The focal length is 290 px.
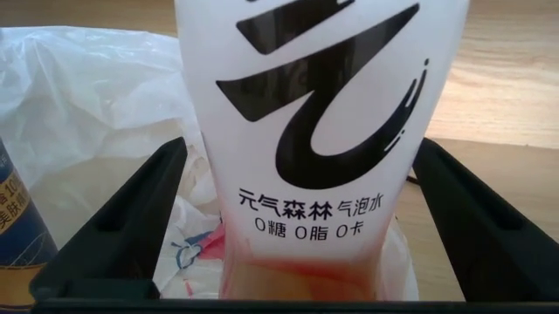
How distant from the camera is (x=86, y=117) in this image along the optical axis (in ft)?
0.57

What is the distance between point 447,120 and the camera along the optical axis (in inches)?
13.16

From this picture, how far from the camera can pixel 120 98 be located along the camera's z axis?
17.6 centimetres

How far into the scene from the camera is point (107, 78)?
0.17m

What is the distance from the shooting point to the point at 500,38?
0.29m

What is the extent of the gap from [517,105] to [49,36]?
417 mm

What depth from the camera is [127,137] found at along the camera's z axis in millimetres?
188

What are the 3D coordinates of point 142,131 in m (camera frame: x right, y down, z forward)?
(-0.092, -0.017, 0.189)

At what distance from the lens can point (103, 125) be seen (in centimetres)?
18.0

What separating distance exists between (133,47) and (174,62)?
25 mm

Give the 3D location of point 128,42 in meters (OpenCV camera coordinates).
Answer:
(-0.092, -0.069, 0.169)

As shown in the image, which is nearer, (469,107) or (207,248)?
(207,248)

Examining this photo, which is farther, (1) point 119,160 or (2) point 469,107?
(2) point 469,107

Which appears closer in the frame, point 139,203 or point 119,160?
point 139,203

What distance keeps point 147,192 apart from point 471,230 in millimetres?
96

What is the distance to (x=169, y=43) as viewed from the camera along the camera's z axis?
0.575ft

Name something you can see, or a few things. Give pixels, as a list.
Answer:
- bottle (319, 131)
- blue tube (17, 228)

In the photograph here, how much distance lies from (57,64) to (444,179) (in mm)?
204
